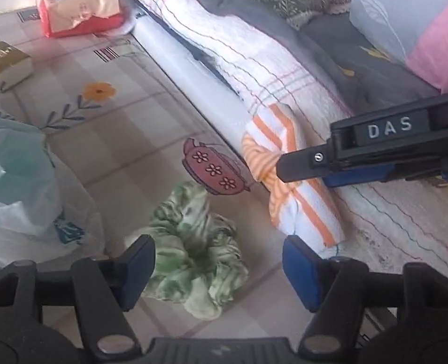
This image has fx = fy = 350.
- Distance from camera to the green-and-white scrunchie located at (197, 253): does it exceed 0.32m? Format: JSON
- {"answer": false}
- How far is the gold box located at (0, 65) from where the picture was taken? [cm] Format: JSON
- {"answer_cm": 32.0}
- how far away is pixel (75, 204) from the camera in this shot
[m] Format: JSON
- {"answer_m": 0.250}
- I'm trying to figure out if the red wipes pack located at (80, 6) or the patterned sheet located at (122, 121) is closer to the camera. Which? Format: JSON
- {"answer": "patterned sheet"}
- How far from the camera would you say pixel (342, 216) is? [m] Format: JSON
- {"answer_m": 0.267}
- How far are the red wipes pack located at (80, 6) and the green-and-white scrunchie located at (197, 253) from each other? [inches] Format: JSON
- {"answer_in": 15.1}
